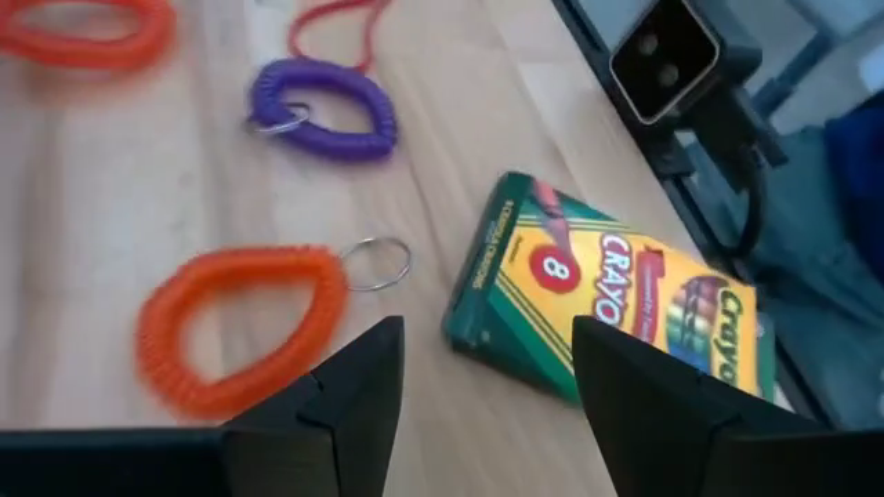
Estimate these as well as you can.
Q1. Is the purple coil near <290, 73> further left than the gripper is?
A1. yes

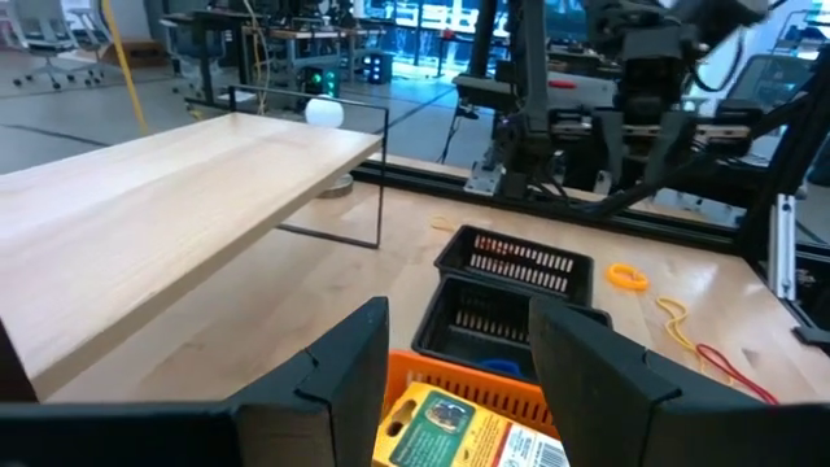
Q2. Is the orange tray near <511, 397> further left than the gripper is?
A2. no

